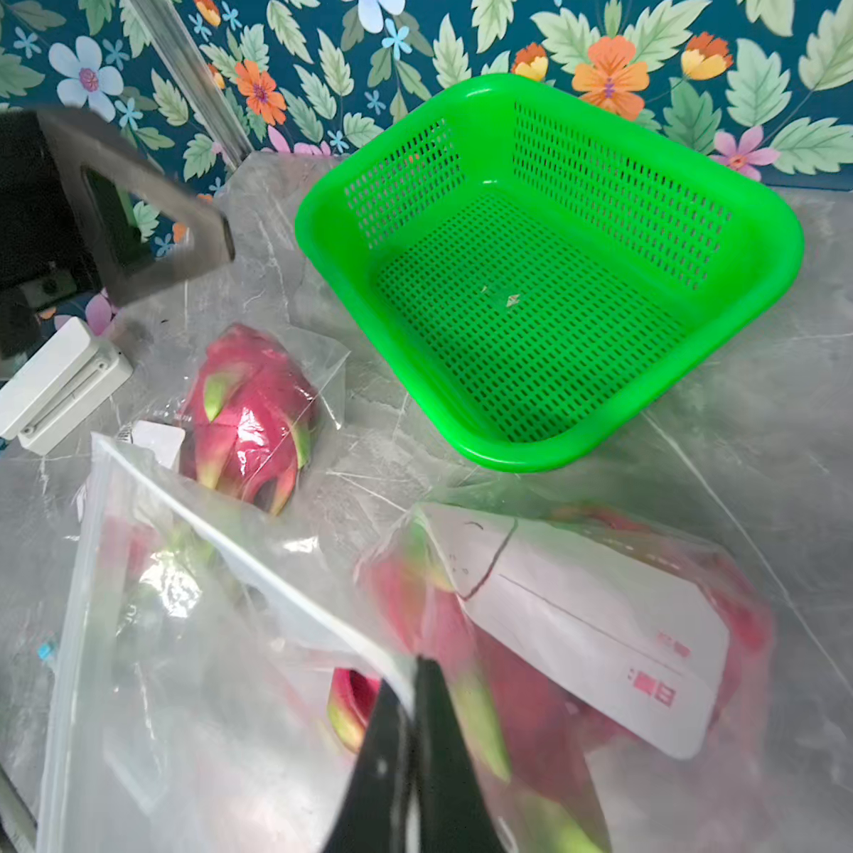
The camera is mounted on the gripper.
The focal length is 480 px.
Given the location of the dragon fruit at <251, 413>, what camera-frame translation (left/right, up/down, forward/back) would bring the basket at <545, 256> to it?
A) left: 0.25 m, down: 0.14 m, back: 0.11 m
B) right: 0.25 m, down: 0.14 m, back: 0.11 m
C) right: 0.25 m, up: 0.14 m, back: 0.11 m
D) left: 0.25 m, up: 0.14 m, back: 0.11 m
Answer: A
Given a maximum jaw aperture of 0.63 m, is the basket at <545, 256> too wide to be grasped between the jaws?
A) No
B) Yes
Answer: A
